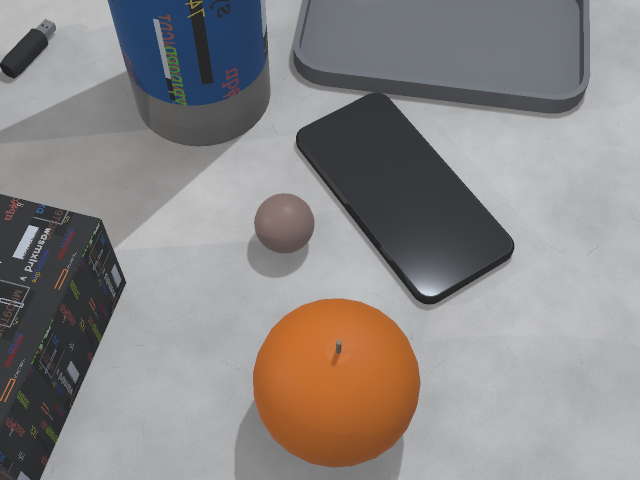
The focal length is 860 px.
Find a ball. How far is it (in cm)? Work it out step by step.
Location: (284, 223)
Edges: (263, 202), (305, 244)
Span in pixels = sqrt((305 - 263)^2 + (244 - 202)^2) = 59 px
True span: about 3.4 cm
Distance = focal length * true span / span in pixels = 860 * 3.4 / 59 = 49.6 cm
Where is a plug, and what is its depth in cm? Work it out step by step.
Location: (27, 49)
Edges: (4, 73), (52, 22)
Span in pixels = sqrt((52 - 4)^2 + (73 - 22)^2) = 70 px
True span: about 4.9 cm
Distance = focal length * true span / span in pixels = 860 * 4.9 / 70 = 60.2 cm
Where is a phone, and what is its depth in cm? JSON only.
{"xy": [404, 197], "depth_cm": 51.5}
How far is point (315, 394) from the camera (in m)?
0.386
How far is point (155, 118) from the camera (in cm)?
53.1
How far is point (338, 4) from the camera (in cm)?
60.2
